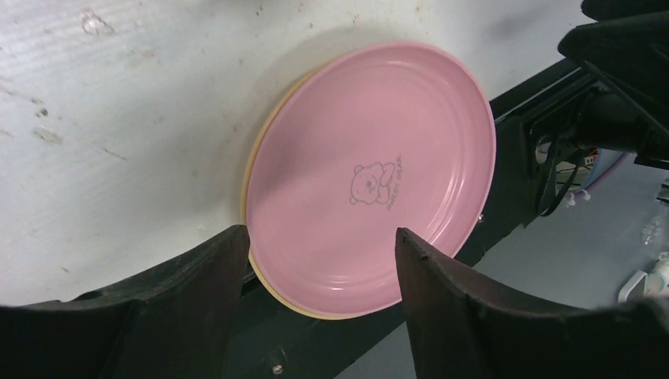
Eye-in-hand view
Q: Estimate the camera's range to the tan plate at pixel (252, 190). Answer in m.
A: Approximately 0.197 metres.
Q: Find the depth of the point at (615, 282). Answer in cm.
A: Looks like 60.7 centimetres.
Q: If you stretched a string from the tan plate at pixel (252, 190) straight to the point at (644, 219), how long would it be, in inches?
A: About 27.9 inches apart.
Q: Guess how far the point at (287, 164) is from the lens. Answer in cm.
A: It's about 21.6 centimetres away.
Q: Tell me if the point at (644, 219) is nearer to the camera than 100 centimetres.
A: yes
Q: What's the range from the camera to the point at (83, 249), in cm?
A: The point at (83, 249) sits about 18.9 centimetres away.
